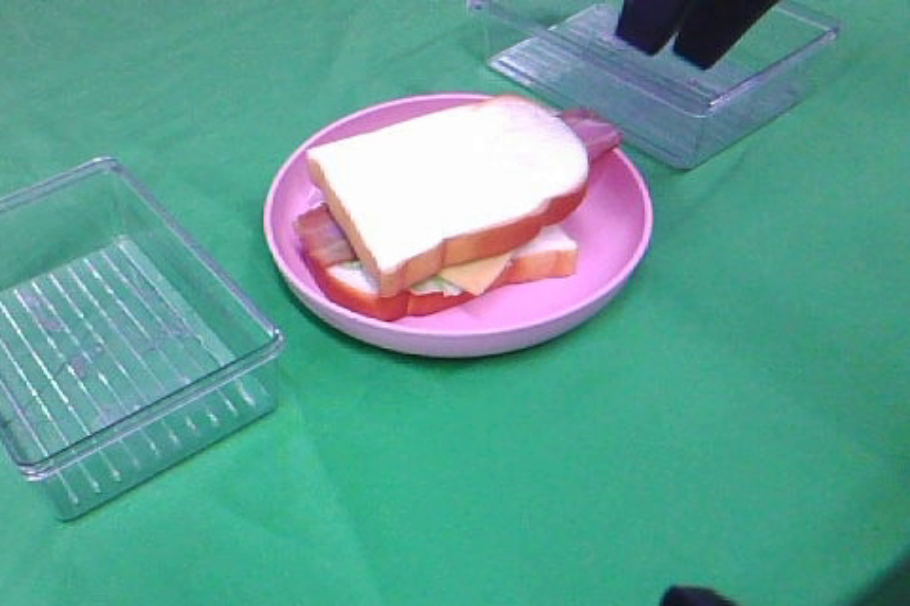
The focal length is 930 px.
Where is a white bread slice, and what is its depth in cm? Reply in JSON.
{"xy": [436, 190], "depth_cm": 49.6}
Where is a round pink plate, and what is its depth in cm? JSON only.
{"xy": [516, 317], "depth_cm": 49.6}
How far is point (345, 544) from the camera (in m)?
0.418
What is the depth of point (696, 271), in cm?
51.6
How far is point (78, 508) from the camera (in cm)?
43.4
